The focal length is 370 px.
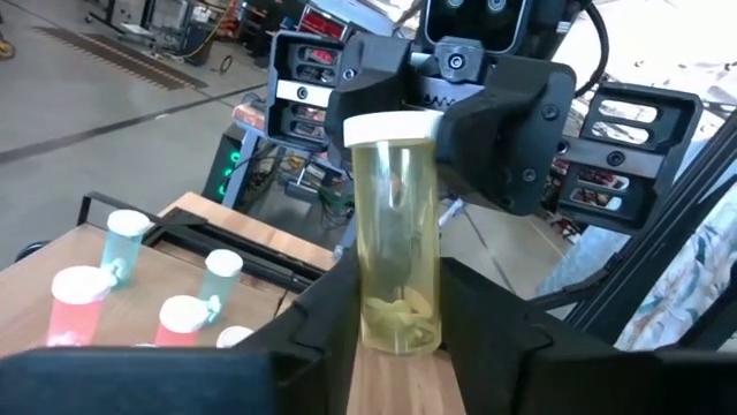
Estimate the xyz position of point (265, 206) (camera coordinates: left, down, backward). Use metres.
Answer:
(0.698, -0.024, -2.471)

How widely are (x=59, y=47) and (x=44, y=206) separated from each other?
2843 mm

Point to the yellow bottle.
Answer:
[395, 231]

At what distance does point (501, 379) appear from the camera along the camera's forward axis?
0.222ft

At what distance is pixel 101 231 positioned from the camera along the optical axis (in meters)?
0.35

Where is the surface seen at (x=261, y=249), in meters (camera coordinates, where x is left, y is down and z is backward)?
(0.198, 0.071, -0.678)

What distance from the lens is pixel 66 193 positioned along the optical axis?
189.9 cm

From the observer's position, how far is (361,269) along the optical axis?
98 mm

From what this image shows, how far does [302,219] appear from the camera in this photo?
2557 millimetres

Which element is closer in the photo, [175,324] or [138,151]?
[175,324]

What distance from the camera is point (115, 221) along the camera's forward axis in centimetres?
27.8

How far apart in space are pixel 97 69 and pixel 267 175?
2499 millimetres

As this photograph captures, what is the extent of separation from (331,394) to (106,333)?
27.5cm

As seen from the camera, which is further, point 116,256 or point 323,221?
point 323,221

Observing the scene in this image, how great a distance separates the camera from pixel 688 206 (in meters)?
0.54

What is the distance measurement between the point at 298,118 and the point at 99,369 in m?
0.18

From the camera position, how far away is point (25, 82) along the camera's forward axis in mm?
2732

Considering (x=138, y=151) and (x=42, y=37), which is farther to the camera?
(x=42, y=37)
